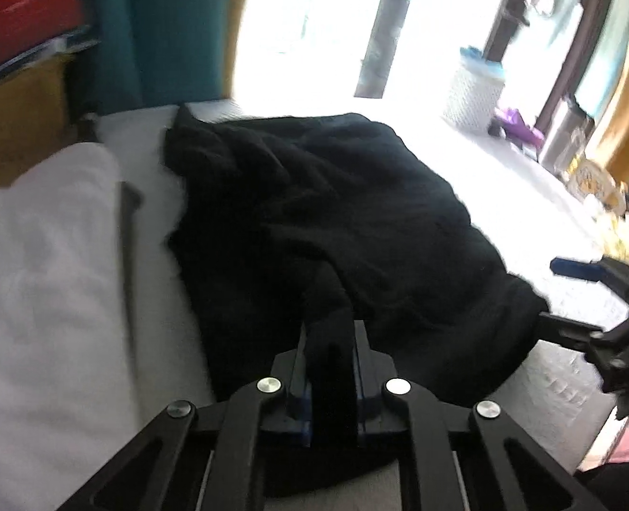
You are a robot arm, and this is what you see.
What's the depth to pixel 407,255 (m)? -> Approximately 0.183 metres.
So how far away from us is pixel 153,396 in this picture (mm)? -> The depth is 112 millimetres.
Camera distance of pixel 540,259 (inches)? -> 9.5 inches or so.
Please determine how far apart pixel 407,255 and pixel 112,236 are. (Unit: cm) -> ~19.7 centimetres
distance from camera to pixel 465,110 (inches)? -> It's about 17.1 inches away.
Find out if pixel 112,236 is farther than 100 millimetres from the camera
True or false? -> True
